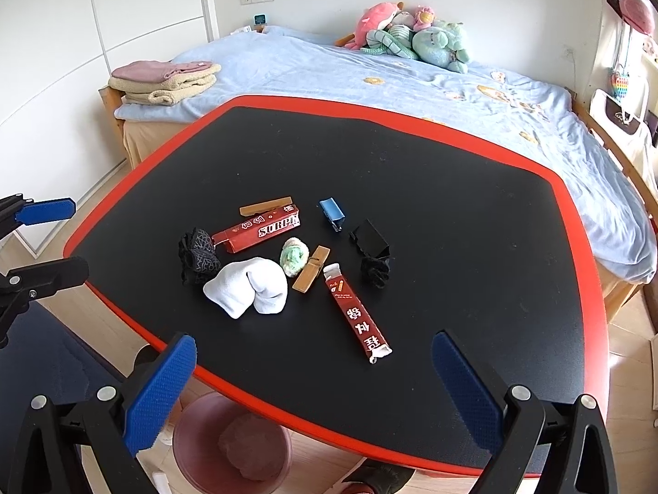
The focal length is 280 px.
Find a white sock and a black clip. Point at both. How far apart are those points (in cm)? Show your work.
White sock: pixel (248, 290), depth ~ 21.6 cm
Black clip: pixel (372, 238), depth ~ 26.8 cm
Gap in the image plane ~ 11.6 cm
Depth gap = 26.8 - 21.6 = 5.2 cm
Distance = sqrt(gap in the image plane**2 + depth gap**2) = sqrt(11.6**2 + 5.2**2) = 12.7 cm
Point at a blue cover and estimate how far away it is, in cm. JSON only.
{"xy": [404, 90], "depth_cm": 72.8}
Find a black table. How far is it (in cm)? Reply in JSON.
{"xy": [450, 196], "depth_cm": 32.4}
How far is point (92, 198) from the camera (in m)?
1.133
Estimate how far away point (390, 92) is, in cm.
71.3
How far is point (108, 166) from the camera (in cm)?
121.3
